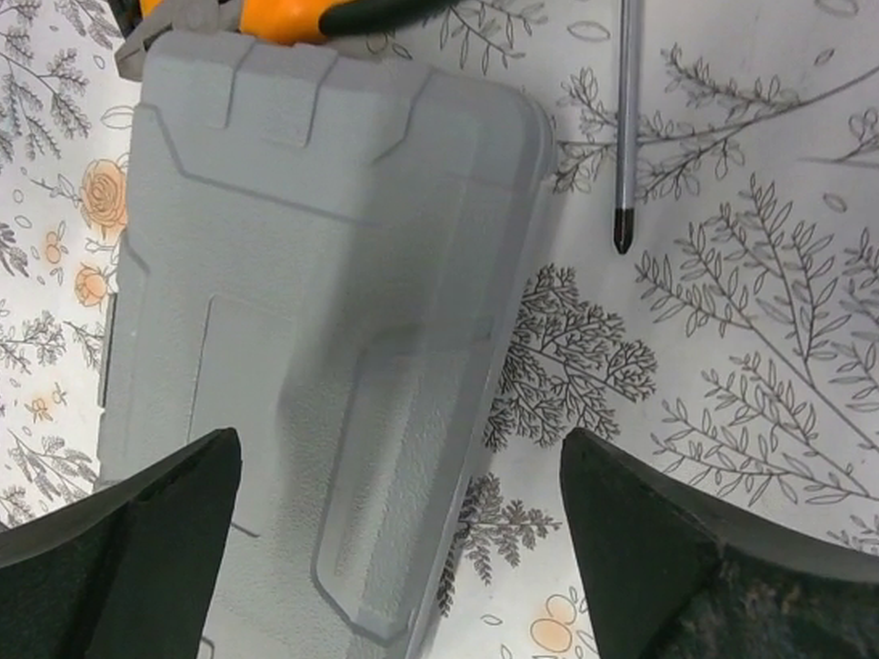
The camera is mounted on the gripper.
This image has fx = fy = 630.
Tell me the sideways offset of the pliers relative to the end effector.
a. right by 37 millimeters b. left by 37 millimeters
b. left by 37 millimeters
Can you tell how far the pliers is from the camera?
a. 64 millimeters b. 109 millimeters c. 184 millimeters
c. 184 millimeters
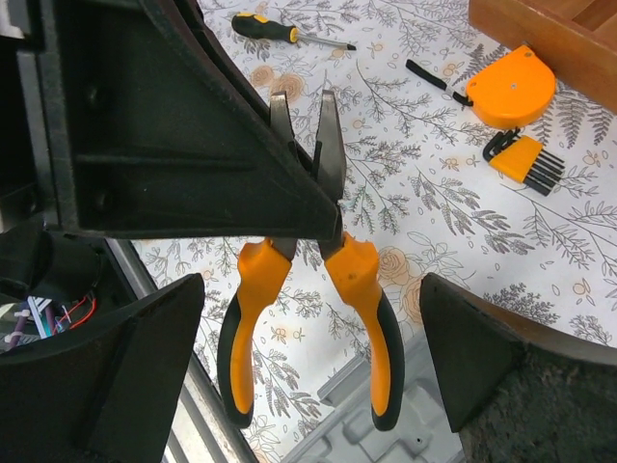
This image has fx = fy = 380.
Tell me the sideways offset of the screwdriver relative to the end effector.
a. right by 65 millimeters b. left by 65 millimeters
b. left by 65 millimeters
Can you tell how far the screwdriver is from the camera?
a. 414 millimeters b. 1031 millimeters c. 654 millimeters d. 263 millimeters
a. 414 millimeters
